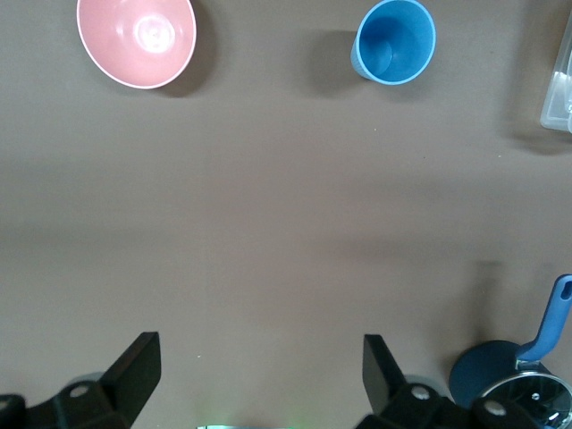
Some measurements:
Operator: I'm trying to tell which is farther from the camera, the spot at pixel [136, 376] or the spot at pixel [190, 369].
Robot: The spot at pixel [190, 369] is further.
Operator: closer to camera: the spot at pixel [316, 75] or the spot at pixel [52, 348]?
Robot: The spot at pixel [316, 75], I think.
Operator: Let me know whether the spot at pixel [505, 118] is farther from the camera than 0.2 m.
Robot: yes
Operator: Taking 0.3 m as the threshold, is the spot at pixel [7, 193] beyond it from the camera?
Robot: yes
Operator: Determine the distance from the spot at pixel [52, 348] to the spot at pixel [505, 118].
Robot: Just about 0.814 m.
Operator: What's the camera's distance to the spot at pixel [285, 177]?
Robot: 0.509 m or so.
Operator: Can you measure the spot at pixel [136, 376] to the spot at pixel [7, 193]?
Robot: It's about 0.534 m.
